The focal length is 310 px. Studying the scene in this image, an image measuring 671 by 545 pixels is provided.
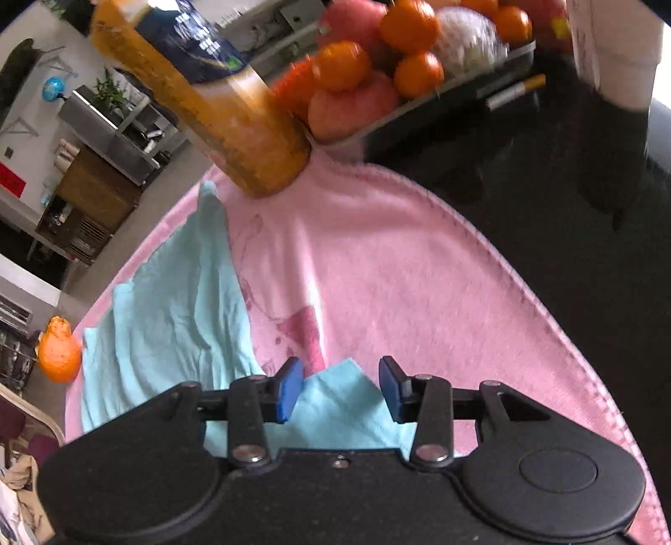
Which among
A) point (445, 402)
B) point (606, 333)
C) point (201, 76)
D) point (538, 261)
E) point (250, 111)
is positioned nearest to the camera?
point (445, 402)

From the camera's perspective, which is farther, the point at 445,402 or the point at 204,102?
the point at 204,102

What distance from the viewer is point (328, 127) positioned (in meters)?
0.216

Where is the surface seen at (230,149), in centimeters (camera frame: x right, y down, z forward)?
(-9.6, -12.1, 23.7)

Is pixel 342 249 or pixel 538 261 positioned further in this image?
pixel 342 249

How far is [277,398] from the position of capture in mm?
90

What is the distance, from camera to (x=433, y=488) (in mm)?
46

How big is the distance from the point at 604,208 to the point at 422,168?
135 millimetres

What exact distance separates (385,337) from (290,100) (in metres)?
0.223

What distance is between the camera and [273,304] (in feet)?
0.739

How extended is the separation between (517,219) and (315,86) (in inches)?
7.65

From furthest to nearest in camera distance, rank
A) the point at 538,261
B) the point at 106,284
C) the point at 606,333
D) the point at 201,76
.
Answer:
the point at 106,284 > the point at 201,76 > the point at 538,261 > the point at 606,333

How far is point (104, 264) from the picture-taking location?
1753 millimetres

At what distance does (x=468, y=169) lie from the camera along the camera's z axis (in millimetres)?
197

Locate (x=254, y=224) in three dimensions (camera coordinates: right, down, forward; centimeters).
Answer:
(-8.2, -6.1, 28.2)

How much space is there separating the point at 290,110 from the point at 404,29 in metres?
0.130

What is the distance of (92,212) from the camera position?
164.6 centimetres

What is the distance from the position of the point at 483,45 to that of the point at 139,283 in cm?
47.0

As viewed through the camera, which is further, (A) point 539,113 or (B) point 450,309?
(A) point 539,113

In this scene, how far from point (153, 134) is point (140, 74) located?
2.095 m

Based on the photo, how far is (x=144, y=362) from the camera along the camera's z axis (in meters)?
0.280

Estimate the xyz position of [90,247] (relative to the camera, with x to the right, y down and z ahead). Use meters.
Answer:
(-1.980, -0.332, 1.857)

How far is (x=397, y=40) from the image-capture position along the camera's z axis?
0.557ft
